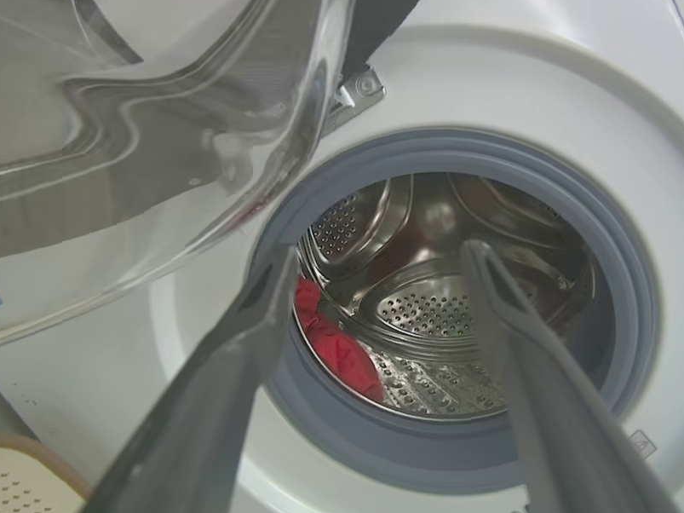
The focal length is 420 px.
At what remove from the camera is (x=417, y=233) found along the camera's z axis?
2.408ft

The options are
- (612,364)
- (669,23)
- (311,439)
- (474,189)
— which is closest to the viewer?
(669,23)

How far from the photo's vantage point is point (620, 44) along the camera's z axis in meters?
0.242

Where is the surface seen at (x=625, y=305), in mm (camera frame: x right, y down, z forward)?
(222, 39, 307)

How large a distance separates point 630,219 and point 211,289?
1.162 ft

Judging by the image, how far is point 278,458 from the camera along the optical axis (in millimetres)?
448

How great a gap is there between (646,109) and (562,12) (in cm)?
8.7

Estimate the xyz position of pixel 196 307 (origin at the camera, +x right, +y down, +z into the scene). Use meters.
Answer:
(-0.134, 0.046, 0.408)

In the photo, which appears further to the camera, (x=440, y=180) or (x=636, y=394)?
(x=440, y=180)

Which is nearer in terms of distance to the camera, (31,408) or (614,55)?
(614,55)

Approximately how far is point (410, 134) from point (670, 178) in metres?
0.191

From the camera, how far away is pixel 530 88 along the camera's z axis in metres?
0.278

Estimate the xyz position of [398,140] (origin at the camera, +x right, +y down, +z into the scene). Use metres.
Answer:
(0.043, -0.089, 0.312)

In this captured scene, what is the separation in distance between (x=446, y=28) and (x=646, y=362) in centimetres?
30.4

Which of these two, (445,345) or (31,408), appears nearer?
(31,408)

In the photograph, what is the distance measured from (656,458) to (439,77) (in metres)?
0.374

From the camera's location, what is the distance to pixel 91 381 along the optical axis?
44.8cm

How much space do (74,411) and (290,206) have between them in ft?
1.095

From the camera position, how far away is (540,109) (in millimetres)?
281

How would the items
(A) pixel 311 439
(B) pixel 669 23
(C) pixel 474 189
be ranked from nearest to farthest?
1. (B) pixel 669 23
2. (A) pixel 311 439
3. (C) pixel 474 189

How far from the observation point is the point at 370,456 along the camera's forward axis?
0.419m

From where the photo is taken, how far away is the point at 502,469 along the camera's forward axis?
1.262 ft

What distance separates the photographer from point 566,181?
0.951ft
